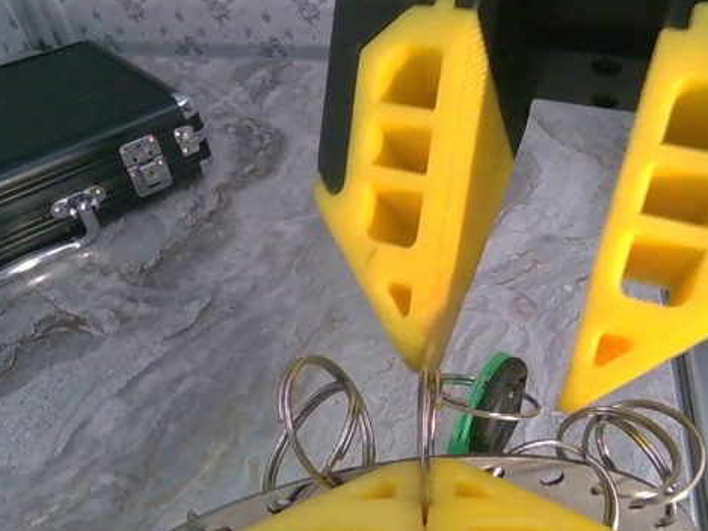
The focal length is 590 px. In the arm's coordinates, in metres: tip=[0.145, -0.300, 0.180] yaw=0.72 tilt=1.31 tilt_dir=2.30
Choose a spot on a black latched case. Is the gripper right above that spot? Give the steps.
Black latched case: pixel (50, 144)
Where the gripper would land: below the image
Offset right in the image ≈ -0.246 m
Offset up in the image ≈ 0.301 m
Image right, in the arm's axes = (cos(yaw), sin(yaw)) = (cos(0.72), sin(0.72)) = (0.752, 0.659)
Image up, in the arm's axes = (-sin(yaw), cos(yaw)) = (-0.659, 0.752)
Move = offset right * image right + offset up * image up = -0.246 * (0.752, 0.659) + 0.301 * (-0.659, 0.752) = (-0.383, 0.064) m
Goal = tip + move = (0.145, -0.300) + (-0.383, 0.064) = (-0.238, -0.236) m
Length of the move = sqrt((-0.383)^2 + 0.064^2) = 0.388 m
Lined up (within 0.02 m)? 0.388 >= 0.02, so no
